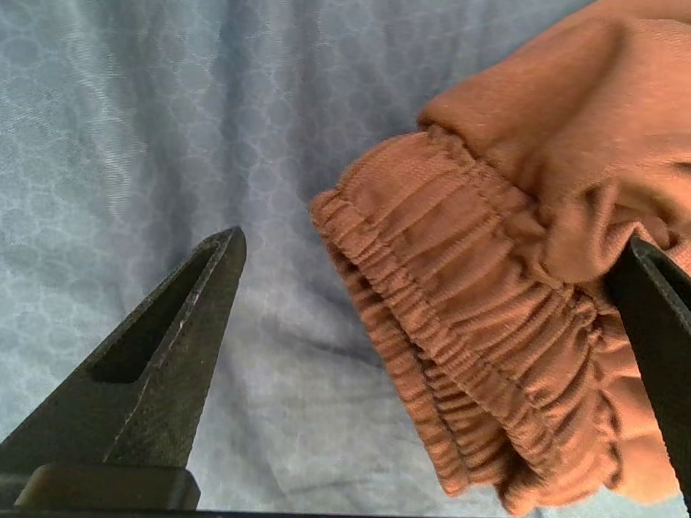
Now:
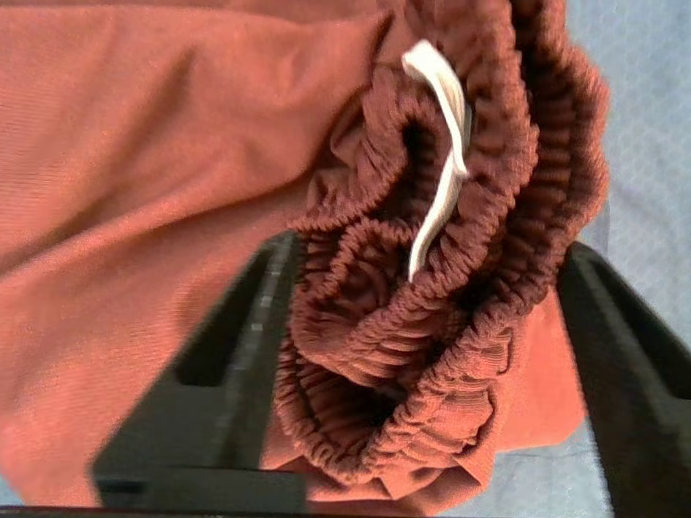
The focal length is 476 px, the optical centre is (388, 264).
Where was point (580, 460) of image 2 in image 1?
out of view
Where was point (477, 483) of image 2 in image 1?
out of view
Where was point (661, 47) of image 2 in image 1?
out of view
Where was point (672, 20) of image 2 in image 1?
out of view
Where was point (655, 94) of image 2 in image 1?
out of view
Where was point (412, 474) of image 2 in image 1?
out of view
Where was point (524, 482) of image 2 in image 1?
out of view
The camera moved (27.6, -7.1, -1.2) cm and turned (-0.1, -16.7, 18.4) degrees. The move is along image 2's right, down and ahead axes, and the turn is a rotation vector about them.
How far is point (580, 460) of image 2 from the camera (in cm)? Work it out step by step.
Match in image 1: out of view, so can't triangulate
Depth ≈ 28.4 cm
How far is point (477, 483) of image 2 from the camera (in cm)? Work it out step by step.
Match in image 1: out of view, so can't triangulate
Depth ≈ 17.8 cm
